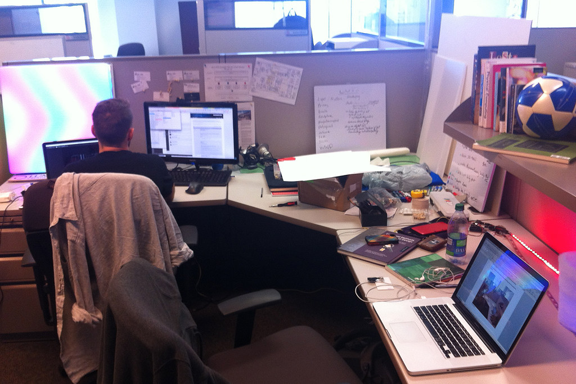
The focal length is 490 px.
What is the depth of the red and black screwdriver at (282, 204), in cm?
214.8
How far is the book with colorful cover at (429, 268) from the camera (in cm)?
153.5
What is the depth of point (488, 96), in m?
1.601
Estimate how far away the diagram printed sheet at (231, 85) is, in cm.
263.9
